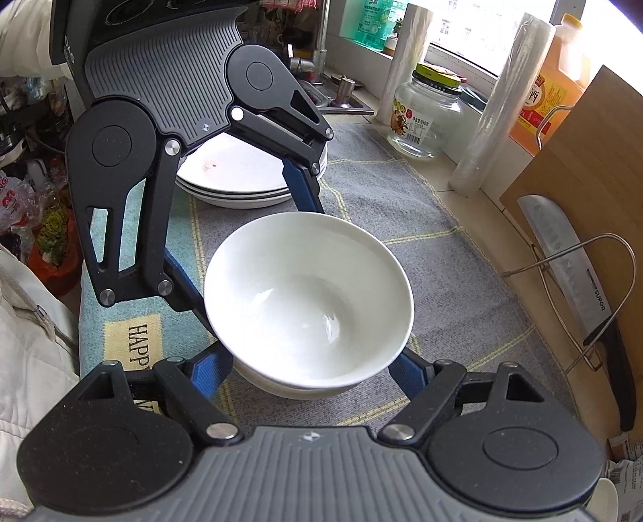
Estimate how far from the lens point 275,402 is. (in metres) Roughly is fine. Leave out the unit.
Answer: 0.19
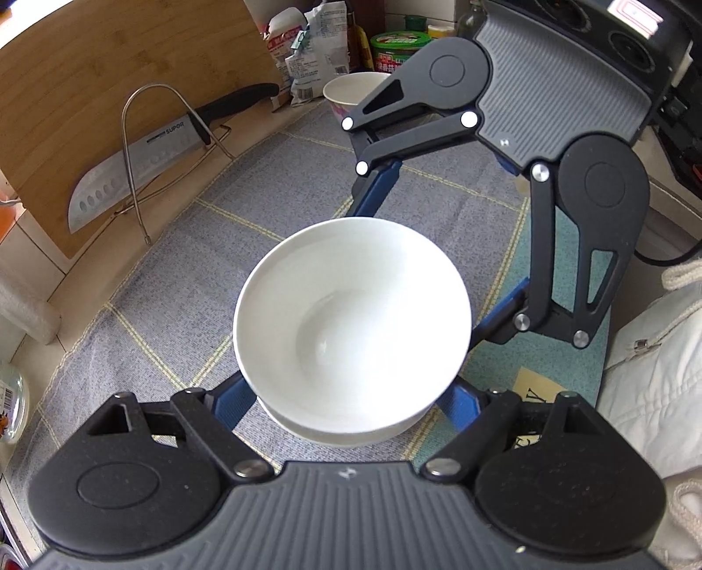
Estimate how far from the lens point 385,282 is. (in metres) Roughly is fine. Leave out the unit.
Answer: 0.17
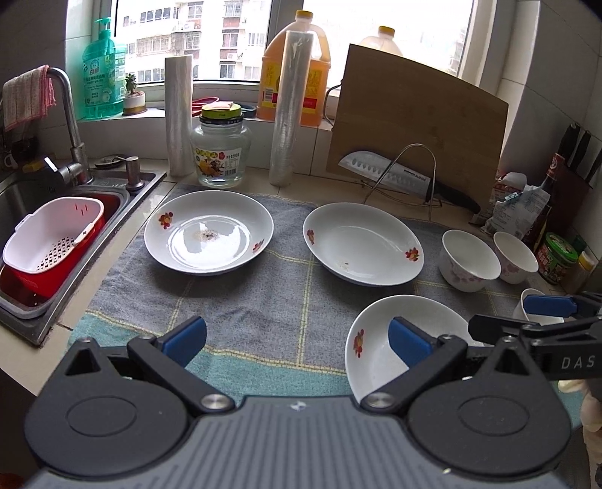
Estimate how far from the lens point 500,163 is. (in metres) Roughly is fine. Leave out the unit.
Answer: 0.50
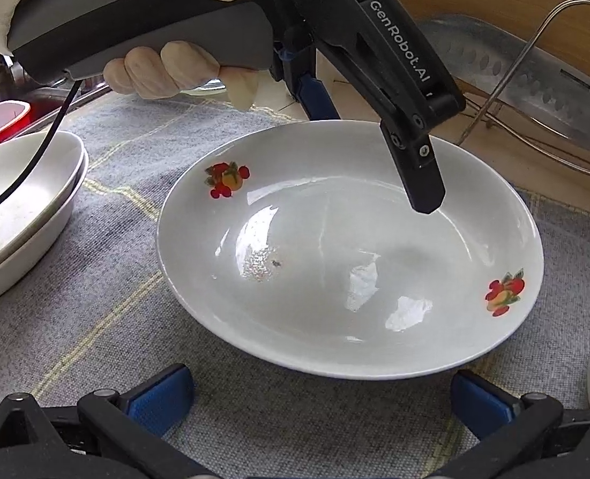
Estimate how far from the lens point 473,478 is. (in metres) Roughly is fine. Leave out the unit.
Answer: 0.05
